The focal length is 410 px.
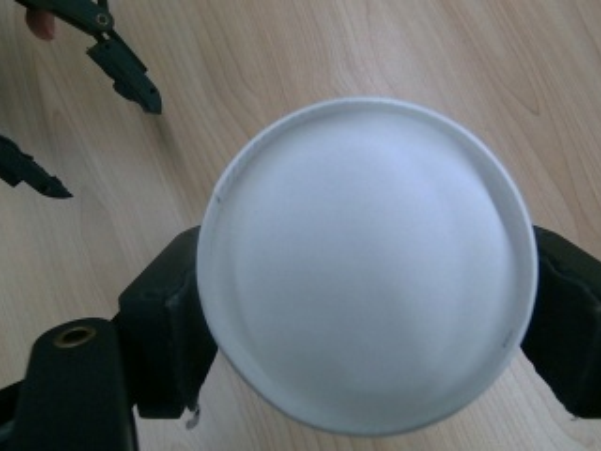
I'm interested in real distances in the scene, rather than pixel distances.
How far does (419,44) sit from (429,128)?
0.213 m

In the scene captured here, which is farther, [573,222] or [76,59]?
[76,59]

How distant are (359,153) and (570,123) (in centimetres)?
22.7

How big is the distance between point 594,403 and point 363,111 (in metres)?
0.066

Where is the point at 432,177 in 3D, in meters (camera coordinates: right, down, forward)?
(0.025, -0.009, 0.075)

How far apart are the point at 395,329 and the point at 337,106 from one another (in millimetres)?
43

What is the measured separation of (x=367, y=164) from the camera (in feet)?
0.250

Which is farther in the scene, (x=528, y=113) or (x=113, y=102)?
(x=113, y=102)

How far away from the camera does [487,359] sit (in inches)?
2.84

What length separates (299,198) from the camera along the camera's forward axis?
77 mm

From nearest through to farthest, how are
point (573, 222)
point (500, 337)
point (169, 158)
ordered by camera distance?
point (500, 337)
point (573, 222)
point (169, 158)

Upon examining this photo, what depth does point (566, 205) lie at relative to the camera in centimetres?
23.2

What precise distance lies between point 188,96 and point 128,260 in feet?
0.375

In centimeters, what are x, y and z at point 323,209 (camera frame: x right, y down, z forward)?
(0.5, -0.3, 7.7)

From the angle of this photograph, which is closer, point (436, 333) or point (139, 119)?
point (436, 333)

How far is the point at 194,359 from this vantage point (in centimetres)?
7.6

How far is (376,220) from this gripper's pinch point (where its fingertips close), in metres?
0.036

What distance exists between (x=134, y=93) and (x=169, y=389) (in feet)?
0.596

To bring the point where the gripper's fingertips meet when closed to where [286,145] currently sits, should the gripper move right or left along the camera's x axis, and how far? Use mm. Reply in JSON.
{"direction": "left", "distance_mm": 20}

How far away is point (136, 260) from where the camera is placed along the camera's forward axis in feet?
0.886

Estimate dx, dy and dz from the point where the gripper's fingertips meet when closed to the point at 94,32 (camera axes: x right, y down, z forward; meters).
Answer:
(-0.113, -0.097, 0.085)

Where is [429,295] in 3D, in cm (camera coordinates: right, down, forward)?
(2.4, 1.3, 7.4)

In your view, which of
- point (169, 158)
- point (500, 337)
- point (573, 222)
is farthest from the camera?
point (169, 158)

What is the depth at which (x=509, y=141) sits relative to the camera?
241 millimetres

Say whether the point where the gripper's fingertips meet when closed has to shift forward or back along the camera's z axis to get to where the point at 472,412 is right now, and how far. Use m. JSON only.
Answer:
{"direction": "forward", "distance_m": 0.117}

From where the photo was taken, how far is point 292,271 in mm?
77

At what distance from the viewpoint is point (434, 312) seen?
7.4cm
